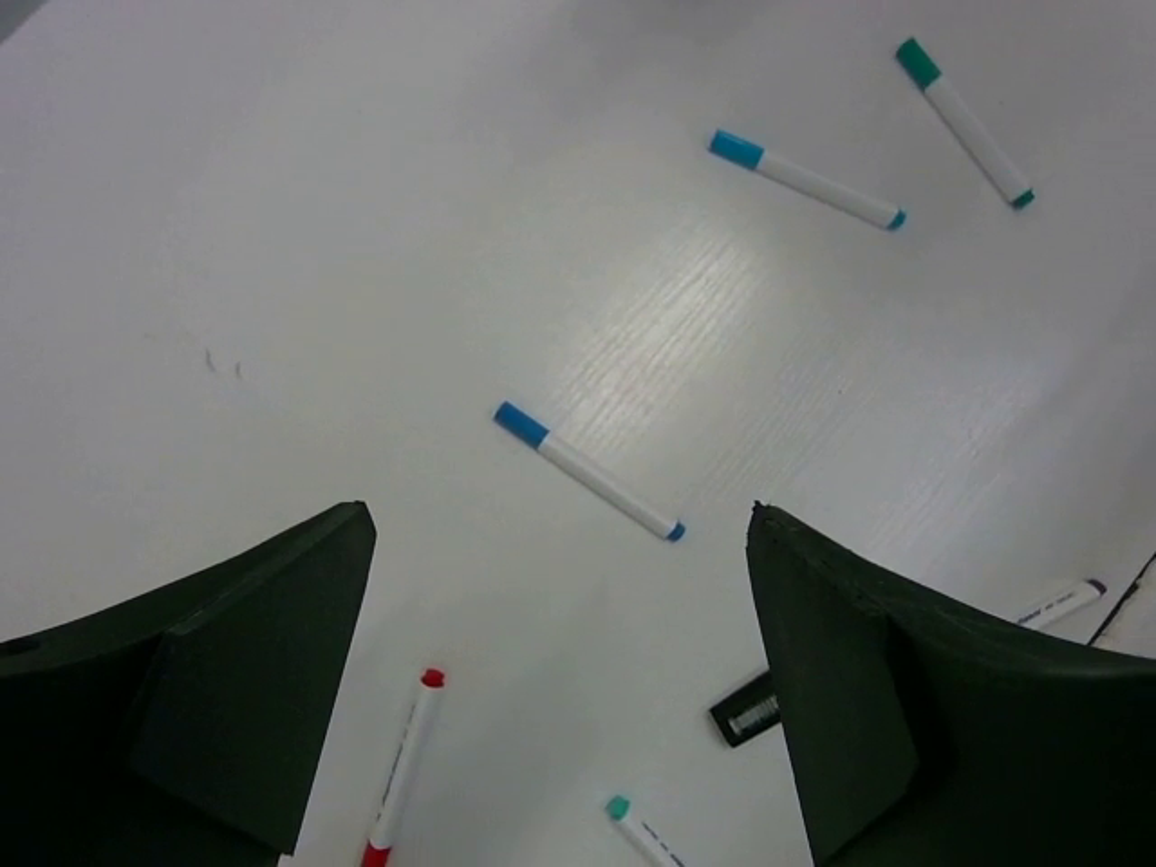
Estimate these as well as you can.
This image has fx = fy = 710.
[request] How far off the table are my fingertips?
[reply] The drop is 24.4 centimetres.
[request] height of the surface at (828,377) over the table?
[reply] Its height is 0.0 centimetres.
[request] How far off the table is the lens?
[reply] The camera is at 39.4 centimetres.
